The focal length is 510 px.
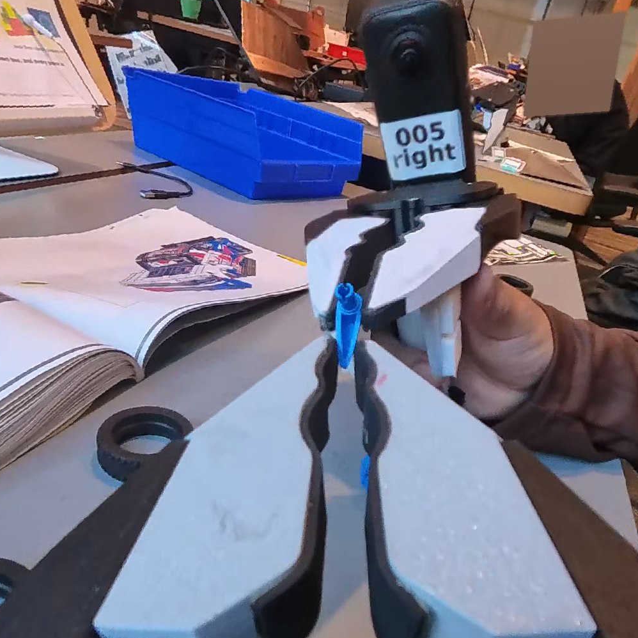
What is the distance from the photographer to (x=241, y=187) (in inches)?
27.79

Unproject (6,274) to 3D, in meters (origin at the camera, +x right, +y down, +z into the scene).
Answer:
(-0.200, -0.024, 0.353)

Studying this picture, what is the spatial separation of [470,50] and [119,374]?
3.073 meters

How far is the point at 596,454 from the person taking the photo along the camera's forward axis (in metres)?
0.301

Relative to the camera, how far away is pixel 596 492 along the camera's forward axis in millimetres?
276

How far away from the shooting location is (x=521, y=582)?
64 mm

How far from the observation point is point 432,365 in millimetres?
192

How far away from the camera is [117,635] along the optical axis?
60 mm

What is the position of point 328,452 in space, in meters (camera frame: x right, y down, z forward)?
(0.006, 0.075, 0.270)

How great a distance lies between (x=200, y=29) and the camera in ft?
11.526

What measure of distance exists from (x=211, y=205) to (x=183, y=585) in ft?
2.020

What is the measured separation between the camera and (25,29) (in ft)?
1.863

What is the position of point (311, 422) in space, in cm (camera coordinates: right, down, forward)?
(-0.1, 2.1, 9.9)

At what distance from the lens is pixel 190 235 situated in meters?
0.532
